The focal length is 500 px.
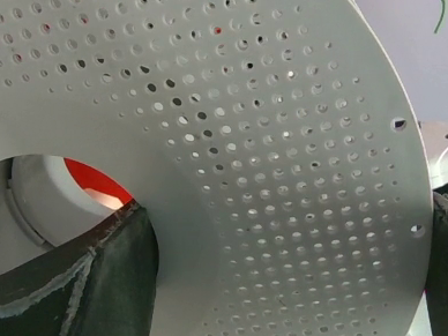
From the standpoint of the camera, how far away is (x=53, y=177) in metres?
0.146

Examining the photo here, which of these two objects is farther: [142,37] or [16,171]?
[16,171]

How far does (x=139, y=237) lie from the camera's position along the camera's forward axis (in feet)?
0.378

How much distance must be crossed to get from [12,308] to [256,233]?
61mm

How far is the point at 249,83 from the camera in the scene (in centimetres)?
10.4

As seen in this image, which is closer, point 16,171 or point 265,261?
point 265,261

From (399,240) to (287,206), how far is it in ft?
0.093

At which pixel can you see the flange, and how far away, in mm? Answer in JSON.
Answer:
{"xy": [198, 68], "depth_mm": 104}

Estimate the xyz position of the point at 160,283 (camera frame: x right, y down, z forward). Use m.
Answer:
(-0.015, 0.029, 0.130)

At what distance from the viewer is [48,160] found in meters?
0.143

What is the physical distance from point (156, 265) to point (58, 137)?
0.038 meters

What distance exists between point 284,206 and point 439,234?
36mm

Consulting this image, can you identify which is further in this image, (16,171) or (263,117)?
(16,171)

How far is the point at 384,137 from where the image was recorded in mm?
105

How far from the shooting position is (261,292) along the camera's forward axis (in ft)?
0.417

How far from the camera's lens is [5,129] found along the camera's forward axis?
118mm

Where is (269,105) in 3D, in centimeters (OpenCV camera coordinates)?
(1.0, -1.3, 10.5)

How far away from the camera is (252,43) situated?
0.100 meters
